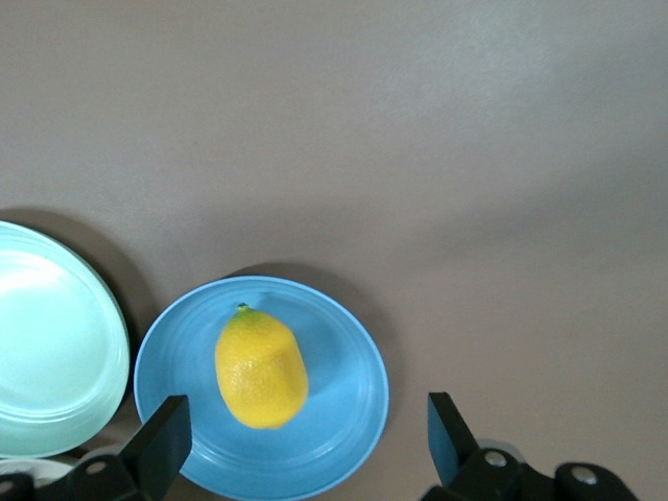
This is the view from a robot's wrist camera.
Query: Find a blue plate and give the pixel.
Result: (x=343, y=365)
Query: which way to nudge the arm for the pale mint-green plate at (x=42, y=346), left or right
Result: left
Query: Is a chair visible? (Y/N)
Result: N
